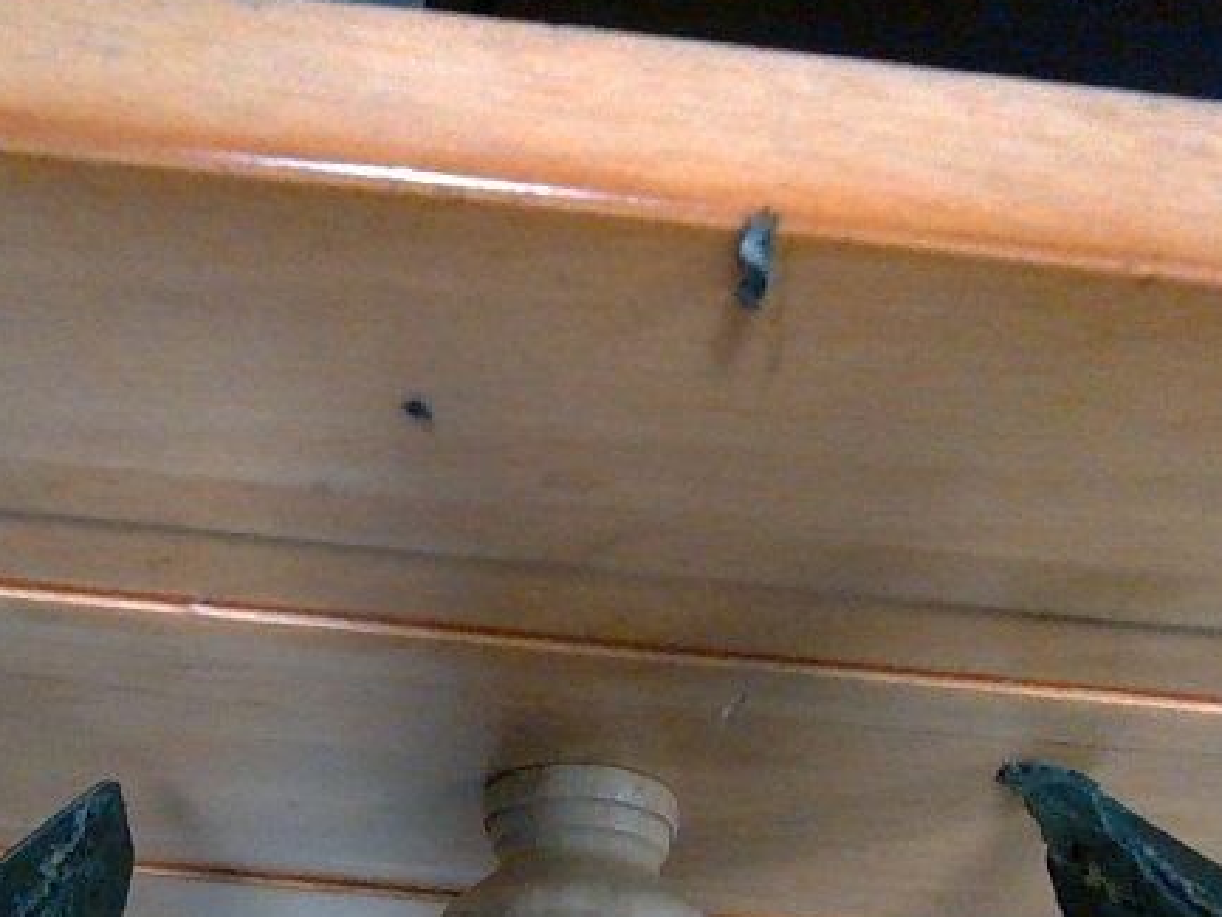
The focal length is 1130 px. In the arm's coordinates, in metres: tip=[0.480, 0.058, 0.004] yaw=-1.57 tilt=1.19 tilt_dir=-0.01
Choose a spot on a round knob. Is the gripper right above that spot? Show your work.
Round knob: at (582, 901)
Spot straight below the gripper: (568, 810)
Gap right in the image ~ 0.000 m
Gap up in the image ~ -0.010 m
Image right, in the arm's axes = (cos(yaw), sin(yaw)) = (cos(-1.57), sin(-1.57)) = (0.001, -1.000)
Image up, in the arm's axes = (-sin(yaw), cos(yaw)) = (1.000, 0.001)
Move = gap right * image right + gap up * image up = 0.000 * (0.001, -1.000) + (-0.010) * (1.000, 0.001) = (-0.010, 0.000) m
Goal = tip + move = (0.480, 0.058) + (-0.010, 0.000) = (0.470, 0.058) m
Length of the move = sqrt((-0.010)**2 + 0.000**2) = 0.010 m
Lined up (within 0.02 m)? 0.010 < 0.02, so yes
